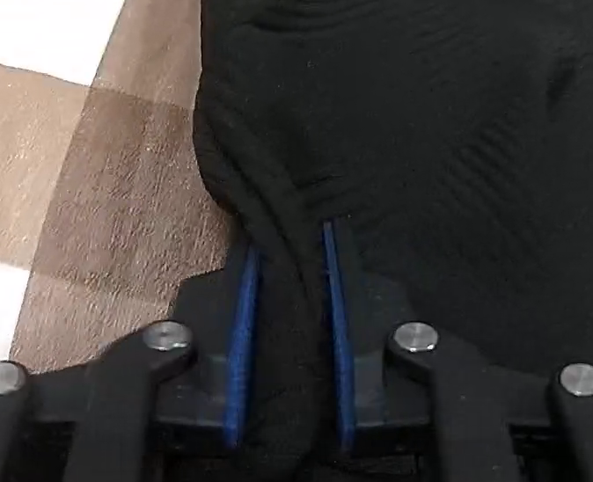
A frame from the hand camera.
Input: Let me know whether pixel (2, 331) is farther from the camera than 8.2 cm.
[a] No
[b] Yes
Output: [b] Yes
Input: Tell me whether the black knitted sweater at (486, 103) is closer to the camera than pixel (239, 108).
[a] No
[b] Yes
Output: [a] No
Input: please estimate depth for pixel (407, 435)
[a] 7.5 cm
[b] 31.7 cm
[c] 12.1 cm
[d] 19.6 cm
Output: [a] 7.5 cm
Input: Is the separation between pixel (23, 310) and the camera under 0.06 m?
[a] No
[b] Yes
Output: [a] No
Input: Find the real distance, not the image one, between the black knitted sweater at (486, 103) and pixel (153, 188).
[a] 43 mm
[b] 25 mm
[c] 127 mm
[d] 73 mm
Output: [c] 127 mm
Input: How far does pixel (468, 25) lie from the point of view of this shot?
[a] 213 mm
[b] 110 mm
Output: [a] 213 mm
